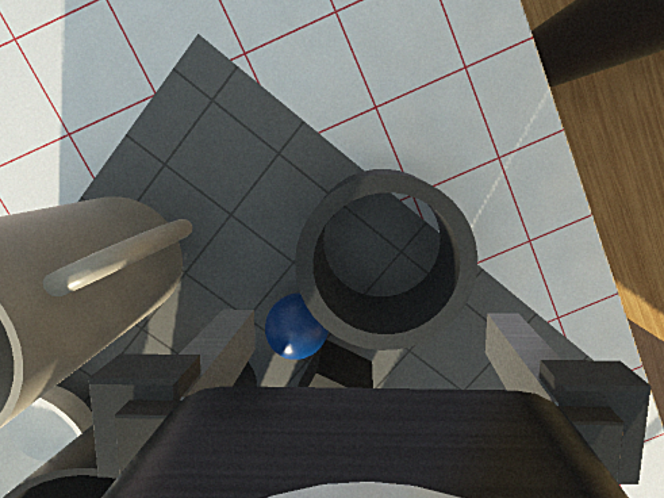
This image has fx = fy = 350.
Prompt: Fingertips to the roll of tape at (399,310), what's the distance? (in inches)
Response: 2.8 inches

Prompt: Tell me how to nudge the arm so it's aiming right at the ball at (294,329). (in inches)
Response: left 1.7 inches, then down 1.0 inches

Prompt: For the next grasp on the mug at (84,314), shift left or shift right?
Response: left

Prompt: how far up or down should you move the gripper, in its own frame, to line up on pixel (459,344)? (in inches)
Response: down 2.3 inches

